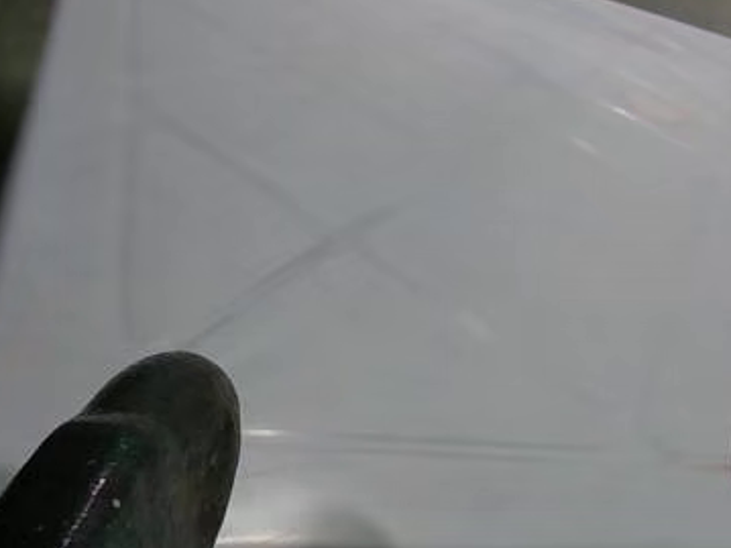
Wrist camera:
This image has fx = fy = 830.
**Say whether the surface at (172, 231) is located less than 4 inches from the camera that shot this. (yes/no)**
No.

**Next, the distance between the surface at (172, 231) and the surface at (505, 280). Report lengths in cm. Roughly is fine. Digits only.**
11

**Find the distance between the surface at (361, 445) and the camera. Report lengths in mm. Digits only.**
183

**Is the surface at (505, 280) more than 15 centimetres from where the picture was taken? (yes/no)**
Yes.

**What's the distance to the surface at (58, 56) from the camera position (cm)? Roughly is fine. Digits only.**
32

